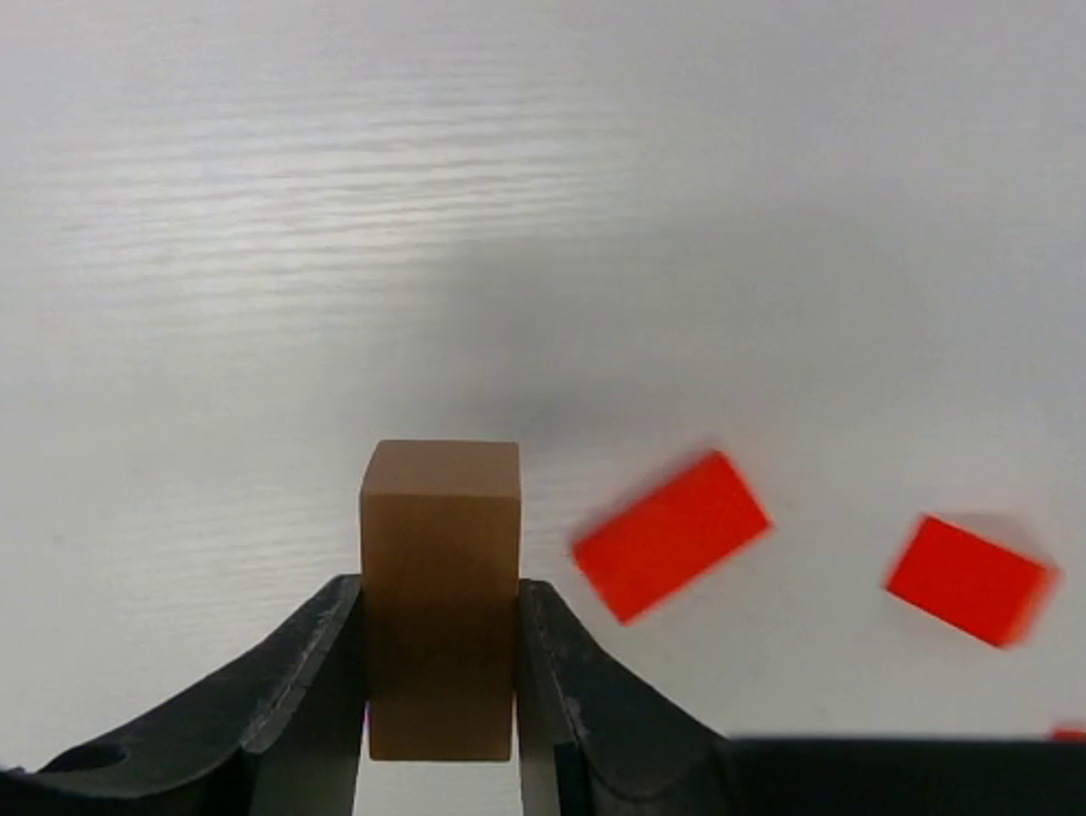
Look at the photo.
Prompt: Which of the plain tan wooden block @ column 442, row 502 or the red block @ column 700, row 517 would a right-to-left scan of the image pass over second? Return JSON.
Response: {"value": "the plain tan wooden block"}

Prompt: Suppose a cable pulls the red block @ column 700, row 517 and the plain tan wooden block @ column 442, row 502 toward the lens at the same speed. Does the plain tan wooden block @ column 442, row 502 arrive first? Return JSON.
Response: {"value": "yes"}

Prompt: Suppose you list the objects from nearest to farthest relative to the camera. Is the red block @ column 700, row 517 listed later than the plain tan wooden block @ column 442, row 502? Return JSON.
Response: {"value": "yes"}

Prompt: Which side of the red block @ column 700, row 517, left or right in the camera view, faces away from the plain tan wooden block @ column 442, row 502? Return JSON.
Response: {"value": "right"}

